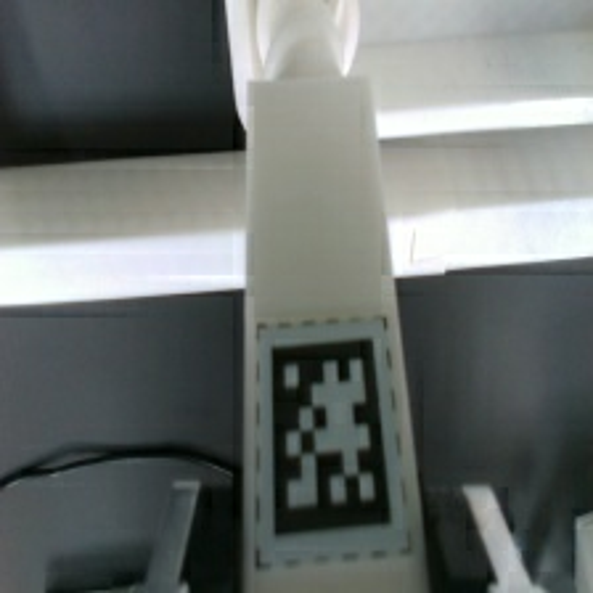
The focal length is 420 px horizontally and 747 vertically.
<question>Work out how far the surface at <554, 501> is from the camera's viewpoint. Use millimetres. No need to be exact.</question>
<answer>about 353 mm</answer>
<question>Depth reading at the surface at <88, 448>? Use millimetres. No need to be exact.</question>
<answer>about 296 mm</answer>
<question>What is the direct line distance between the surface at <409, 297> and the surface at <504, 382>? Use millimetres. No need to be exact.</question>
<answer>about 88 mm</answer>
